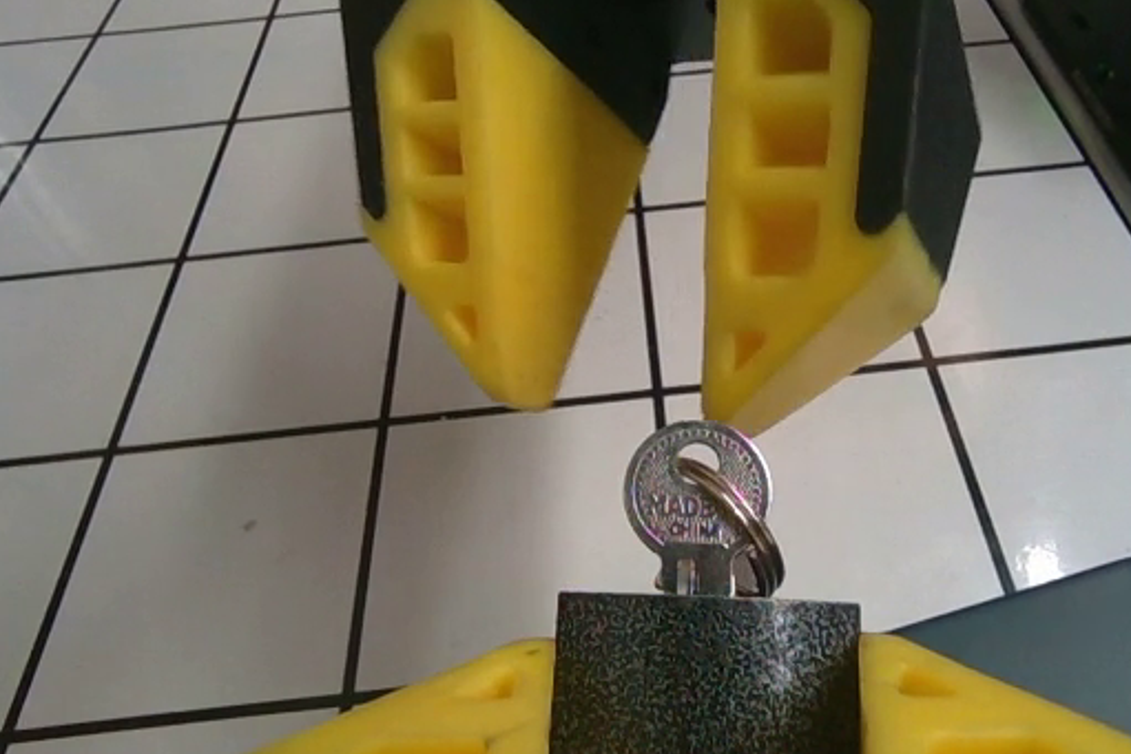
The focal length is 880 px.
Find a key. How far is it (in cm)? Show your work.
Position in the image: (698, 516)
Endpoints: (627, 508), (766, 508)
Apparent span = 766 - 627 = 139 px
Actual span ≈ 1.6 cm
Depth = focal length × actual span / apparent span = 880 × 1.6 / 139 = 10.1 cm
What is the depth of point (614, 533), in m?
0.285
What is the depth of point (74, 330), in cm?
35.5
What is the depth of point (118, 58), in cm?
48.4
